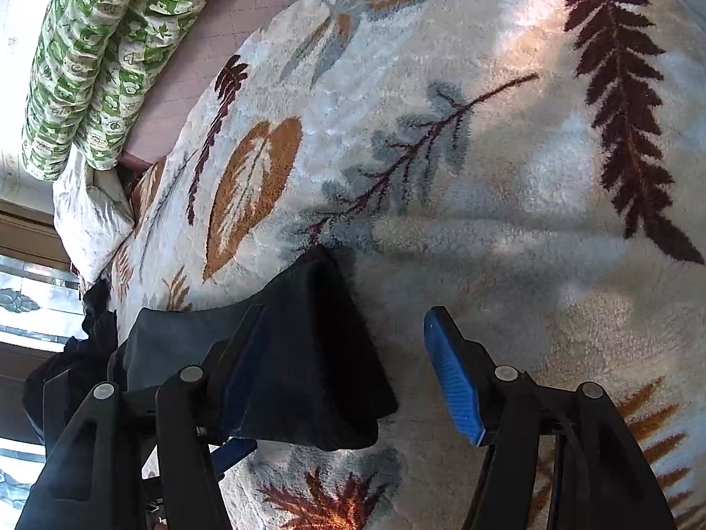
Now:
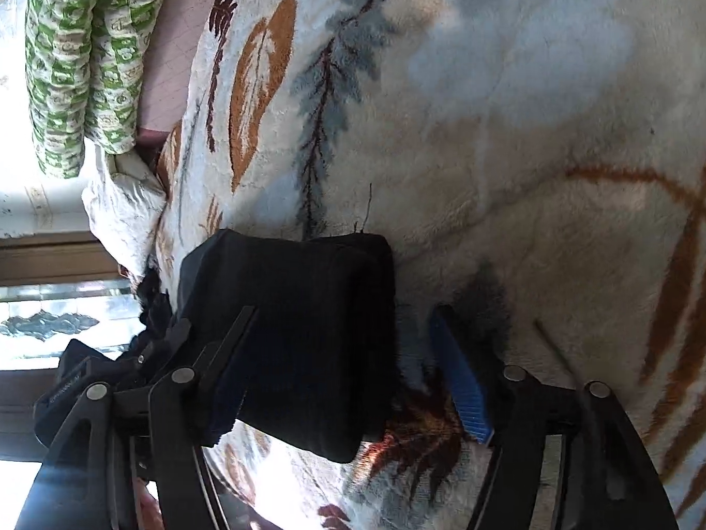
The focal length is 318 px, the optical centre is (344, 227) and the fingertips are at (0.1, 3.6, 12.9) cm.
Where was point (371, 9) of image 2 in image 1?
[365, 210]
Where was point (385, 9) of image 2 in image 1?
[375, 228]
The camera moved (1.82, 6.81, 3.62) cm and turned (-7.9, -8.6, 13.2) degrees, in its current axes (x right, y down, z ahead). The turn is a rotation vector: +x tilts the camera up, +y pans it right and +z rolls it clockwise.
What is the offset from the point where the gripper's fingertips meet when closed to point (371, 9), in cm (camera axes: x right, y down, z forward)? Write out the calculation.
In image 1: (365, 210)
Lens distortion: too large to triangulate
Depth by eye: about 13.1 cm
Right of the camera: about 1.3 cm
Down from the camera: about -10.9 cm
From the fingertips = (right, down, depth) - fingertips = (1.3, -10.9, 13.1) - (0.1, 3.6, 12.9) = (1.2, -14.5, 0.2) cm
Would closing now pinch that exact spot? no
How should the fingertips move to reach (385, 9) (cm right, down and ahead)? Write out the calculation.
In image 1: (375, 228)
Lens distortion: too large to triangulate
Depth by eye: about 11.6 cm
Right of the camera: about 1.8 cm
Down from the camera: about -9.7 cm
From the fingertips = (right, down, depth) - fingertips = (1.8, -9.7, 11.6) - (0.1, 3.6, 12.9) = (1.7, -13.3, -1.3) cm
Would closing now pinch that exact spot? no
